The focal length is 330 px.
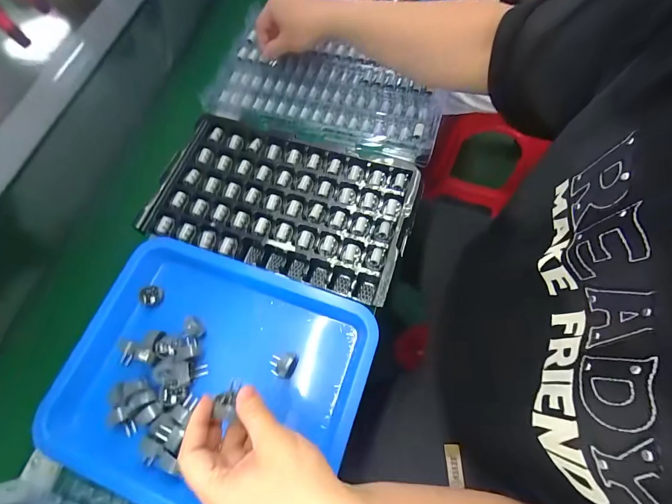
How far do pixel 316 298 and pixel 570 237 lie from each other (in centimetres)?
26.1

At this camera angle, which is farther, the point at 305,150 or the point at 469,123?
the point at 469,123

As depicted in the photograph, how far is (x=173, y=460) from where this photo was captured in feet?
1.148

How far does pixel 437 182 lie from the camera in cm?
112.0

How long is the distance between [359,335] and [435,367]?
28.9 cm

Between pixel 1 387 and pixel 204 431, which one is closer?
pixel 204 431

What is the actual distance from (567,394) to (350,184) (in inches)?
12.89

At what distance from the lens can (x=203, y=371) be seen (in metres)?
0.395

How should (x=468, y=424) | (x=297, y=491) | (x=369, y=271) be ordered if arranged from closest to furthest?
(x=297, y=491)
(x=369, y=271)
(x=468, y=424)

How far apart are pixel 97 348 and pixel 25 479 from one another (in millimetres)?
146

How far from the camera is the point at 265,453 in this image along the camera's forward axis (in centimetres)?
25.8

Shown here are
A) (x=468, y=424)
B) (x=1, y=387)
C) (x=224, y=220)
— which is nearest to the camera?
(x=224, y=220)

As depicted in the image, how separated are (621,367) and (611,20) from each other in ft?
0.864

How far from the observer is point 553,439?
241mm

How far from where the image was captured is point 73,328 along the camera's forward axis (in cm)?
147.7

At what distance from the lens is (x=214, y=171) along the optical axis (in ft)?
1.549

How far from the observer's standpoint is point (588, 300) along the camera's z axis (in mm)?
256

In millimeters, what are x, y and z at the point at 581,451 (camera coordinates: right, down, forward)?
(166, 134, 221)

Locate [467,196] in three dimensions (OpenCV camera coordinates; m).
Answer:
(0.451, -0.191, 1.121)

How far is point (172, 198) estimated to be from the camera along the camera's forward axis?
459mm

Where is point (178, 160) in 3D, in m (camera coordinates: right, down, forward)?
(-0.229, -0.133, 0.477)

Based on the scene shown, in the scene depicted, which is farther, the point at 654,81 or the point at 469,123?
the point at 469,123

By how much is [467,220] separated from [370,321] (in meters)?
0.779
